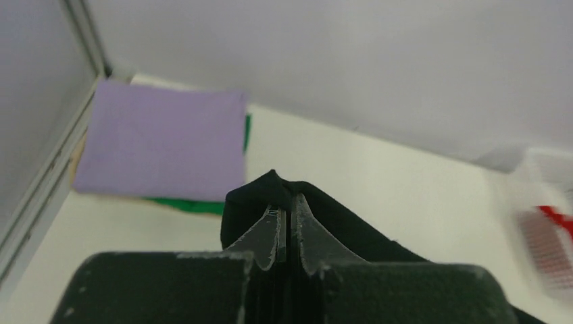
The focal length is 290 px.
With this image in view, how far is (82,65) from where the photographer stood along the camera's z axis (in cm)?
57.0

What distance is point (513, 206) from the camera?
677 mm

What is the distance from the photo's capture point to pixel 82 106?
561 millimetres

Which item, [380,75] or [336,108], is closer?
[380,75]

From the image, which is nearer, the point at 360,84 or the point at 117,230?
the point at 117,230

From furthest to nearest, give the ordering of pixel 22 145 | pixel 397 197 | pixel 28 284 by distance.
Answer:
pixel 397 197 → pixel 22 145 → pixel 28 284

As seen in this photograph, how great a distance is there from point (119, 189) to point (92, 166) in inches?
2.17

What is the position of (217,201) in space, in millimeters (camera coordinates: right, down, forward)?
(-113, 56, 446)

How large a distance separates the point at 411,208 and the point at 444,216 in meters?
0.084

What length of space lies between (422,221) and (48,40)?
76.0cm

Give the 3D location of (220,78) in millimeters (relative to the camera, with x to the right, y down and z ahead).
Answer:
(-148, -179, 606)

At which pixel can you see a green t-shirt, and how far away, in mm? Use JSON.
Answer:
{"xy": [196, 205], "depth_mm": 464}

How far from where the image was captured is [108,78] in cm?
62.5

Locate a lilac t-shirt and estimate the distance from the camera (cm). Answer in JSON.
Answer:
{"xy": [162, 145], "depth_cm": 46.2}

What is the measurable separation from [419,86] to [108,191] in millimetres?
568

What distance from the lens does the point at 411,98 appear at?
60.0 centimetres

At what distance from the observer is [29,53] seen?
0.435 m

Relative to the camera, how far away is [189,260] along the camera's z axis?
34 millimetres

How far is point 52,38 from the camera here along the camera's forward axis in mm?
474
